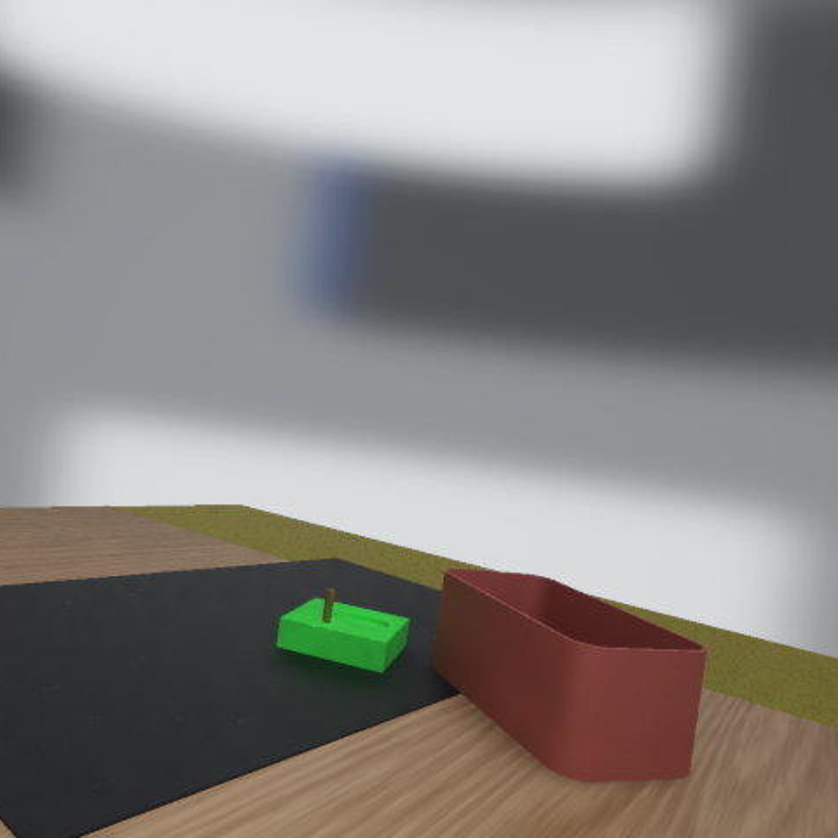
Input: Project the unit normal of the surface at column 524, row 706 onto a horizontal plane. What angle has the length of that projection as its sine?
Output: 90°
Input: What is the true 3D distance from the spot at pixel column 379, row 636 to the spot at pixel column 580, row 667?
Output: 8 inches
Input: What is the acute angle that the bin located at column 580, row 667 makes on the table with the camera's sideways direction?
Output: 66°
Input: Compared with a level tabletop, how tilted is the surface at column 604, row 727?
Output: 90°
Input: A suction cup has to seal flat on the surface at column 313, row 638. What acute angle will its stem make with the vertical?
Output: 90°
